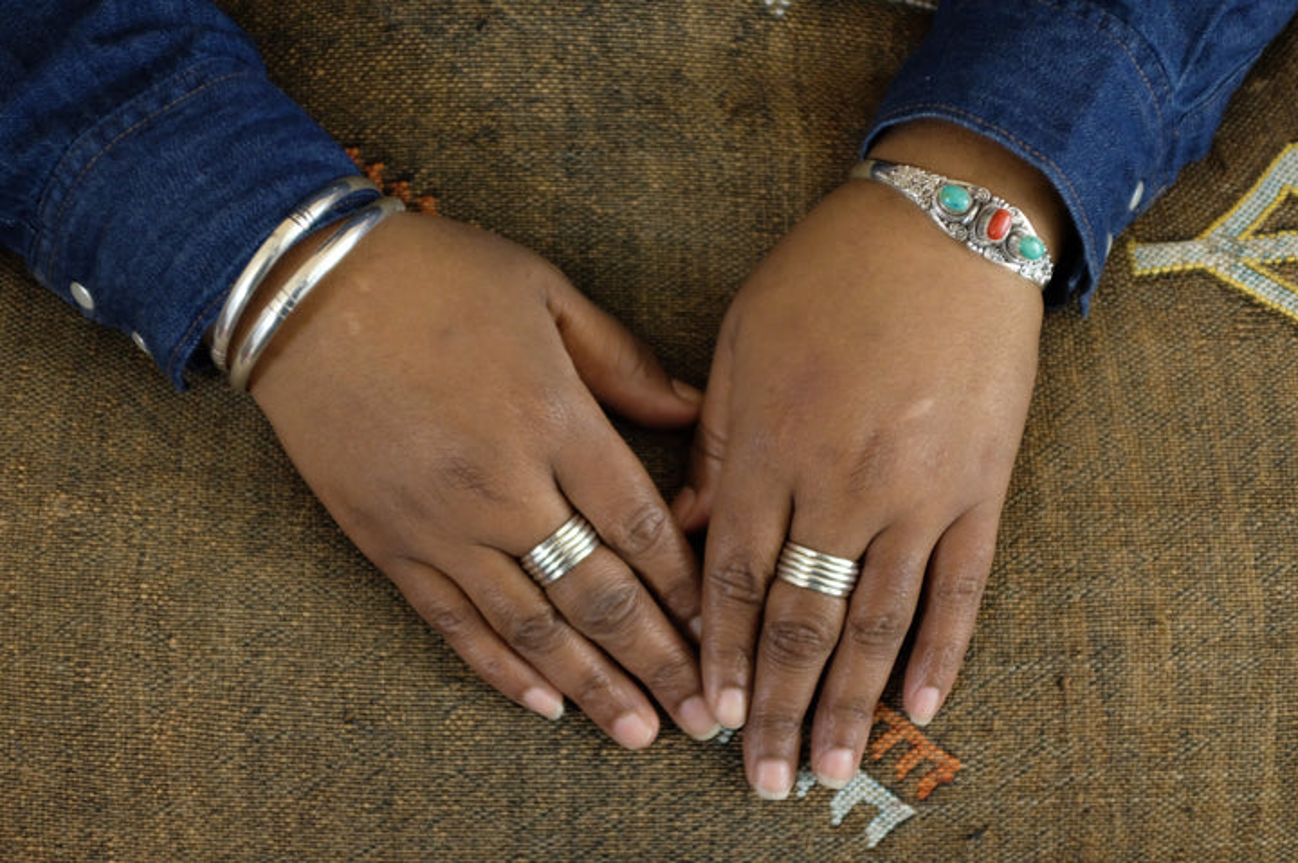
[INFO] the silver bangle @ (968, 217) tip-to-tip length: 6.0 cm.
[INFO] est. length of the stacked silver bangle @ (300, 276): 6.5 cm.
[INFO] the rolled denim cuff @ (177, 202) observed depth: 45.8 cm.
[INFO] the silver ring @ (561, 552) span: 2.1 cm.
